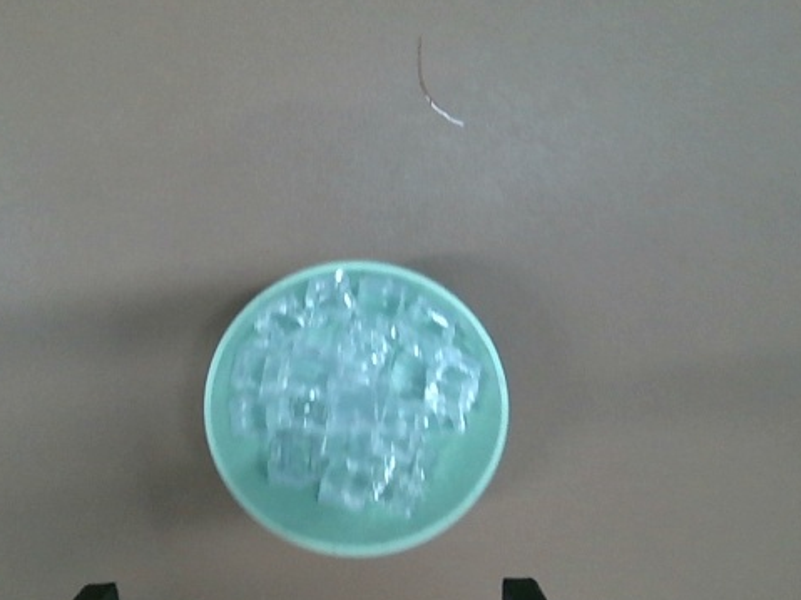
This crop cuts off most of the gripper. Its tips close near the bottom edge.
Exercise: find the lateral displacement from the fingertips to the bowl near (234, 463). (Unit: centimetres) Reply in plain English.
The left-right offset of the bowl near (234, 463) with respect to the end effector is 4.4 cm left.
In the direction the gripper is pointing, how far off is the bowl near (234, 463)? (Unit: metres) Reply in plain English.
Counting only the direction the gripper points, the bowl near (234, 463) is ahead of the jaw tips by 0.137 m.
